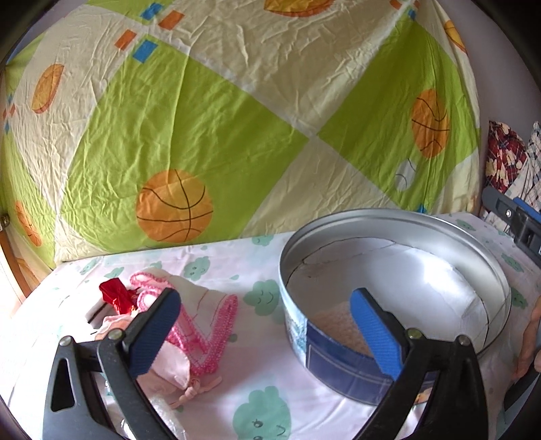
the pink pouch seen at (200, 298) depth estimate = 0.214 meters
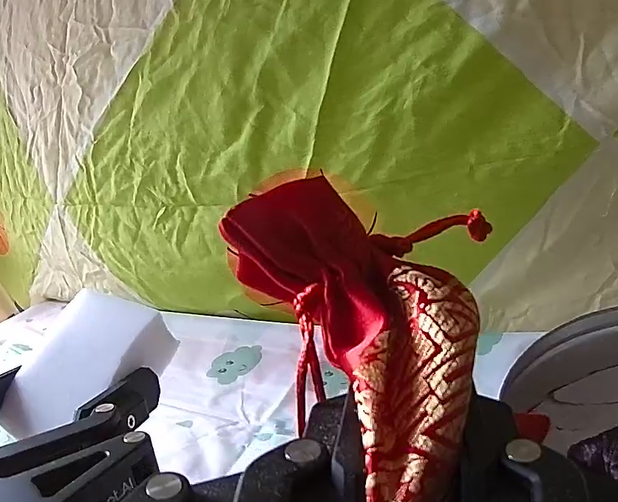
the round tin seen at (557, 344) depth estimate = 0.243 meters
